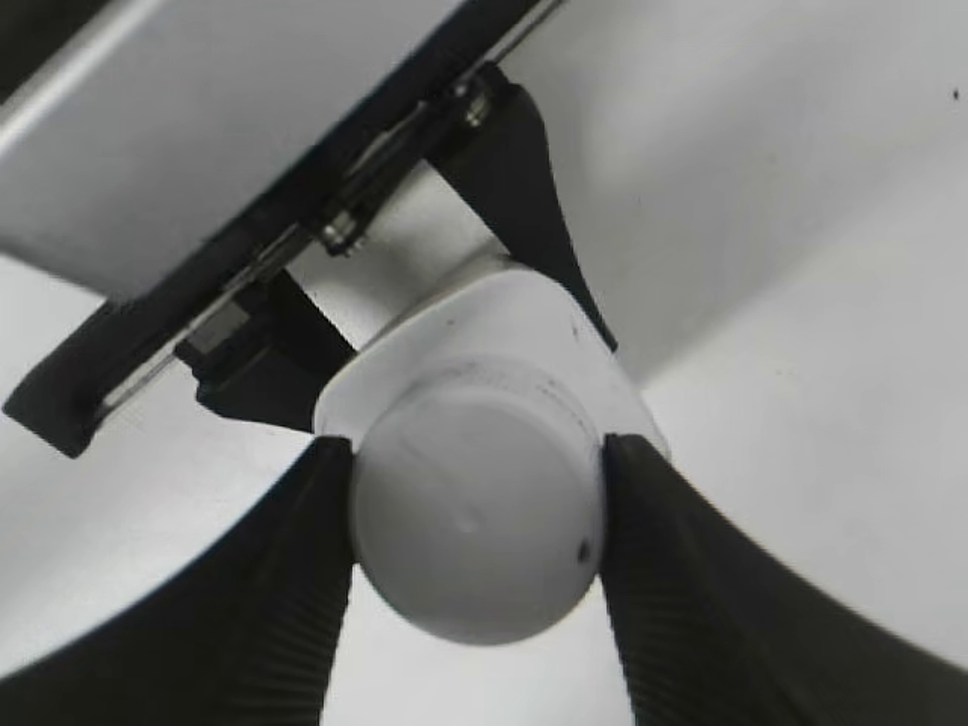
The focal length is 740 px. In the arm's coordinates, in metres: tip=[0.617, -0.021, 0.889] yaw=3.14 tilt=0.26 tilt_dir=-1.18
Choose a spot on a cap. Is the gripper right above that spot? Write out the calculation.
Cap: at (472, 522)
Going straight down, the gripper lands at: (480, 491)
Gap right in the image: about 0.000 m
Gap up in the image: about 0.003 m
Image right, in the arm's axes = (cos(yaw), sin(yaw)) = (cos(3.14), sin(3.14)) = (-1.000, 0.002)
Image up, in the arm's axes = (-sin(yaw), cos(yaw)) = (-0.002, -1.000)
Move = gap right * image right + gap up * image up = 0.000 * (-1.000, 0.002) + 0.003 * (-0.002, -1.000) = (0.000, -0.003) m
New position = tip + move = (0.617, -0.021) + (0.000, -0.003) = (0.617, -0.024) m
Distance to move = sqrt(0.000^2 + (-0.003)^2) = 0.003 m
Lined up (within 0.02 m)? 0.003 < 0.02, so yes
